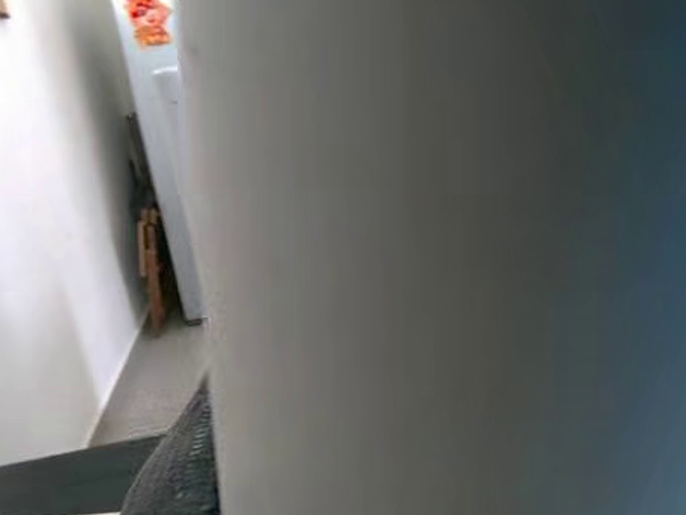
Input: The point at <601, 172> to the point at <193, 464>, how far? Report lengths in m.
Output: 0.054 m
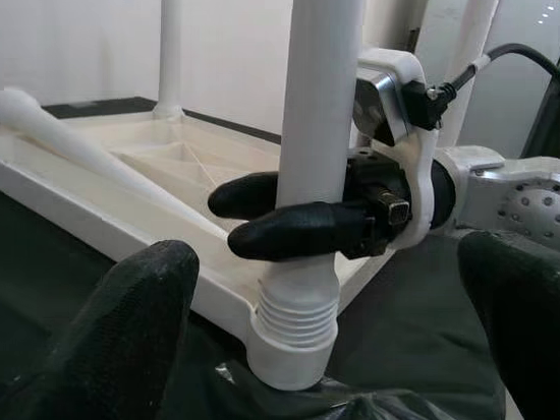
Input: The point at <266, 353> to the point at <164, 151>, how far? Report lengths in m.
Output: 0.388 m
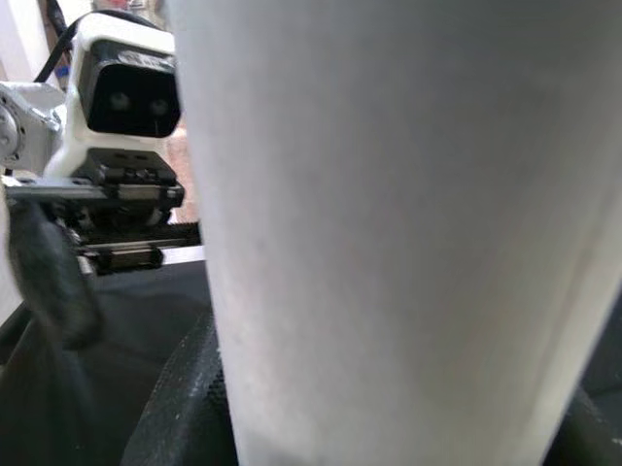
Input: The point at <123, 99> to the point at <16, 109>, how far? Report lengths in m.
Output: 0.147 m
